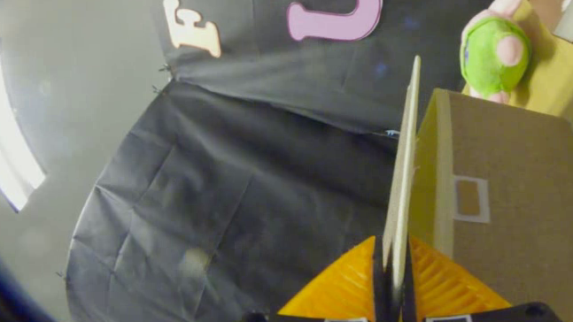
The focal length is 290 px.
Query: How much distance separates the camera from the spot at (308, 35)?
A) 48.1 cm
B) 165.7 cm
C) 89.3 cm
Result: C
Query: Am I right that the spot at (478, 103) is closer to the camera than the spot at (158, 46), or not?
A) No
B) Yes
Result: B
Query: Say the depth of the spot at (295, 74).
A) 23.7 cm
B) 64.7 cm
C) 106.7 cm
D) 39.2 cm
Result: C
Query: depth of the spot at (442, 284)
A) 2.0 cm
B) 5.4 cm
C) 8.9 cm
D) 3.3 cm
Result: C
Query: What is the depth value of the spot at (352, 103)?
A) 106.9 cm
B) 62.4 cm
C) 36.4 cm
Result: A
